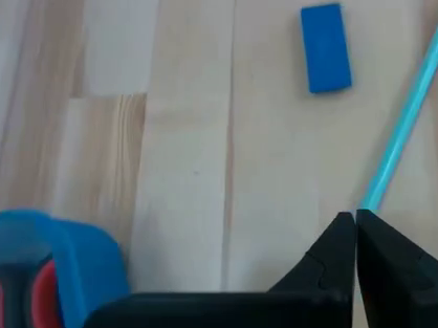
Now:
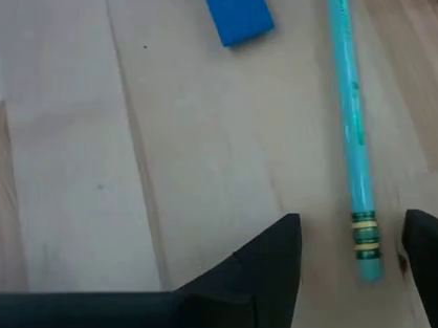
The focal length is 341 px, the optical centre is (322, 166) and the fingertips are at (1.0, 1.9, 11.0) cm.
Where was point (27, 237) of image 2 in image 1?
[139, 195]
